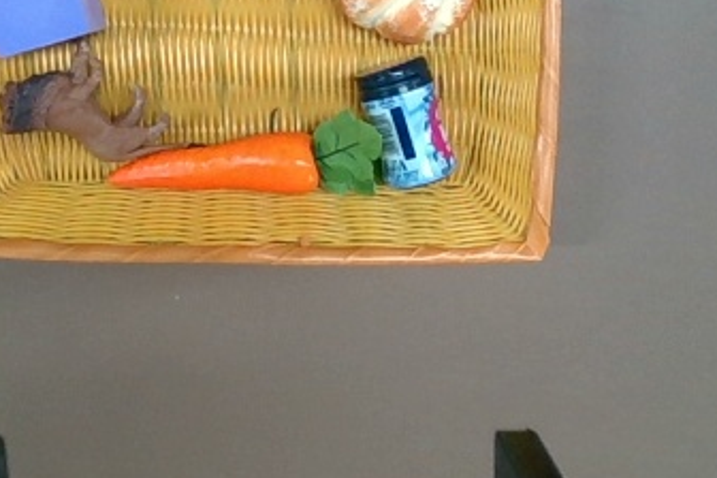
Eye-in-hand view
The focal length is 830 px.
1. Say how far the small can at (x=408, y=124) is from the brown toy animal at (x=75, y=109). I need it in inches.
8.4
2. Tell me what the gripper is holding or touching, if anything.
The gripper isn't holding or touching anything.
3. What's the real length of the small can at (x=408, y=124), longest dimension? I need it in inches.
3.0
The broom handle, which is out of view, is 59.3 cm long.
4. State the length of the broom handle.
The broom handle is 59.3 cm long.
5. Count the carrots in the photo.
One carrot.
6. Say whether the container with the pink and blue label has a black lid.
Yes, it has a black lid.
